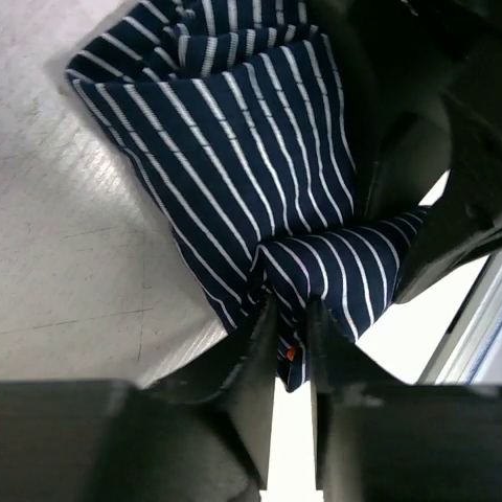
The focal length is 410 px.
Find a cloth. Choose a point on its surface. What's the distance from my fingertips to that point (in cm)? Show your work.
Where the fingertips would meet: pixel (294, 303), depth ≈ 14.9 cm
Cloth: pixel (217, 94), depth ≈ 9.6 cm
Ahead = object depth − fingertip depth = 9.6 − 14.9 = -5.3 cm
Right of the fingertips ≈ -1.6 cm
Down from the fingertips ≈ -5.5 cm
Distance = √(ahead² + right² + down²) = √((-5.3)² + (-1.6)² + (-5.5)²) = 7.8 cm
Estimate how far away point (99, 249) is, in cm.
11.5
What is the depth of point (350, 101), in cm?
12.7
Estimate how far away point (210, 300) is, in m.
0.14
